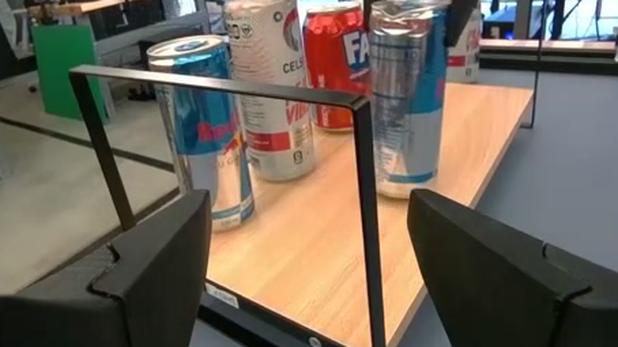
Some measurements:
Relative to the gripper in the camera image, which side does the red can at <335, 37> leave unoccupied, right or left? Left
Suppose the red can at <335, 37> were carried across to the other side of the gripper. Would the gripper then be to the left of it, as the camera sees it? No
